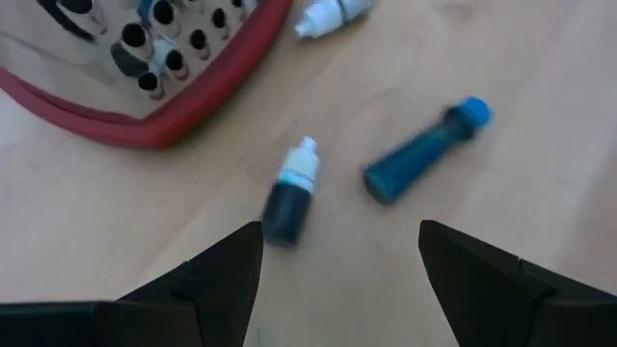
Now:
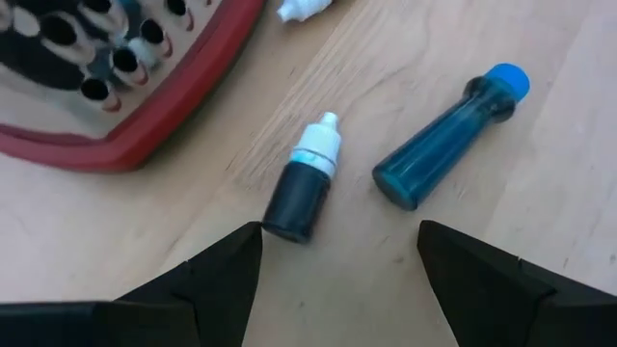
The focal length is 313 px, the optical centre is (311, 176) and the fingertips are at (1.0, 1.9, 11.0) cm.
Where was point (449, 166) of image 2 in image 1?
[422, 174]
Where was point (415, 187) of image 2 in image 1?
[395, 188]
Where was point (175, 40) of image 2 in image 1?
[213, 46]
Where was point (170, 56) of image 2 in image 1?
[207, 59]
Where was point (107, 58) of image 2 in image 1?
[162, 58]
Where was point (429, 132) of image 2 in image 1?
[409, 146]
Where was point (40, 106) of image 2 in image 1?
[103, 89]
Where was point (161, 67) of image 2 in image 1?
[199, 67]
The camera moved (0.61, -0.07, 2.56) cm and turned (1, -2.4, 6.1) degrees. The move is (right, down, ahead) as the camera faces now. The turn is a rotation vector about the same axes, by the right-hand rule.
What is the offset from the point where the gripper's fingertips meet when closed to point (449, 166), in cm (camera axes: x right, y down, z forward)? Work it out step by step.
Same point in image 1: (422, 174)
Lens distortion: small
With the camera's turn undone = (422, 174) rotated by (-1, 2.4, -6.1) degrees = (436, 167)
Disparity in x = 436 − 449 = -13 px
Pixels from centre = 436 − 311 = 125 px
Depth = (focal length × move right − pixels from centre × move ahead) / disparity = (313 × 0.61 − 125 × 2.56) / (-13) = (190.93 − 320) / (-13) = -129.07 / (-13) = 9.9 cm
Right of the camera = (x − centre x) × depth / focal length = (449 − 311) × 9.9 / 313 = 4.4 cm
Down from the camera = (y − centre y) × depth / focal length = (166 − 176) × 9.9 / 313 = -0.3 cm
From the fingertips = (right, down, depth) − fingertips = (4.4, -0.3, 9.9) − (1.0, 1.9, 11.0) = (3.4, -2.2, -1.1) cm
Would the fingertips close on that exact spot? no
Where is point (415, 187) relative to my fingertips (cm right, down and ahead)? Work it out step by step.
Same point in image 1: (395, 188)
Lens distortion: small
With the camera's turn undone = (395, 188) rotated by (-1, 2.4, -6.1) degrees = (410, 184)
Disparity in x = 410 − 415 = -5 px, too small to triangulate
Estimated depth ≈ 10.2 cm
Right of the camera = (x − centre x) × depth / focal length = (415 − 311) × 10.2 / 313 = 3.4 cm
Down from the camera = (y − centre y) × depth / focal length = (187 − 176) × 10.2 / 313 = 0.4 cm
From the fingertips = (right, down, depth) − fingertips = (3.4, 0.4, 10.2) − (1.0, 1.9, 11.0) = (2.4, -1.5, -0.8) cm
Would the fingertips close on that exact spot? maybe
